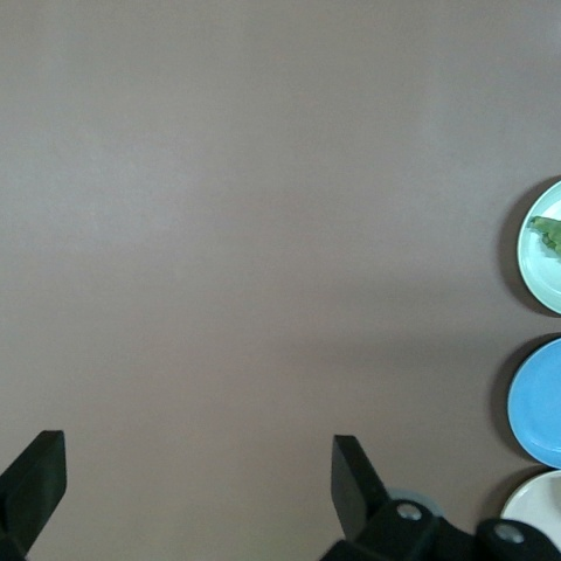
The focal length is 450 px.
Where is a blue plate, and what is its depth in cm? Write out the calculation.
Position in the image: (553, 400)
Endpoints: (552, 341), (552, 465)
Apparent size = 465 - 341 = 124 px
Actual size ≈ 18.0 cm
Depth = focal length * actual size / apparent size = 450 * 18.0 / 124 = 65.3 cm
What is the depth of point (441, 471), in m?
0.657
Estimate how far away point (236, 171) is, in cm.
62.5
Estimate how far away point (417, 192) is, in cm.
62.0
